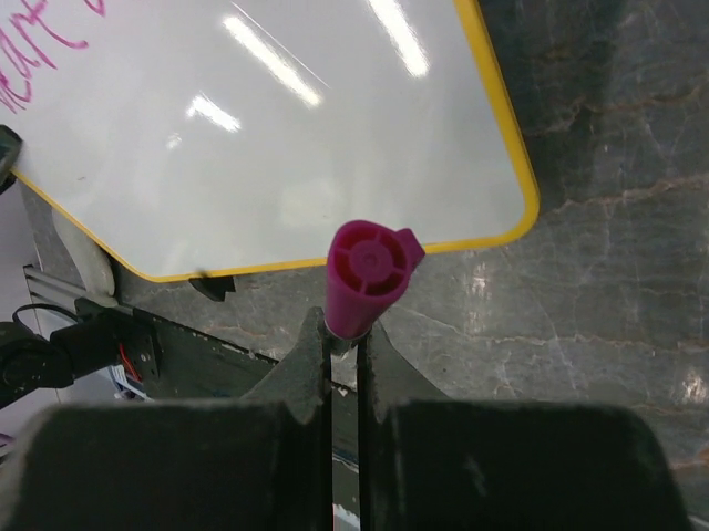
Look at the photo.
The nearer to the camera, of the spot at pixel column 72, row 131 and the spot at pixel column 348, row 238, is the spot at pixel column 348, row 238.
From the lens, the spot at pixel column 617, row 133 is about 7.2 in away.
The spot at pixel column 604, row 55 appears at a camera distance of 7.1 in.
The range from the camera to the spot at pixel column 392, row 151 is 7.2 in.
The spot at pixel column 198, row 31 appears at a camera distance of 6.8 in.
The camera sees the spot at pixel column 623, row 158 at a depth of 7.3 in.
